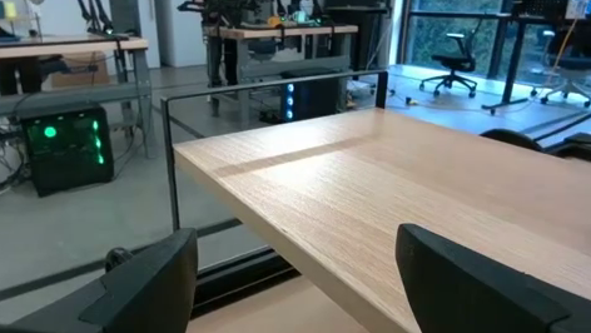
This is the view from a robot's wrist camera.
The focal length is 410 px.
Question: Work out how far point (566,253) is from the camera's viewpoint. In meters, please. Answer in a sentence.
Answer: From the lens, point (566,253) is about 0.17 meters away.

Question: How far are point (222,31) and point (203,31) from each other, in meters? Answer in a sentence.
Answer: Between point (222,31) and point (203,31), the distance is 0.35 meters.

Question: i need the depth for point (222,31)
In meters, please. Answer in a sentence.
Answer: Point (222,31) appears at a camera distance of 3.16 meters.

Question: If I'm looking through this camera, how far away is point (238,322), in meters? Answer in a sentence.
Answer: Along the camera's viewing axis, point (238,322) is 0.32 meters out.

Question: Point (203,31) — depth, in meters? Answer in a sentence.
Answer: The camera is separated from point (203,31) by 3.42 meters.

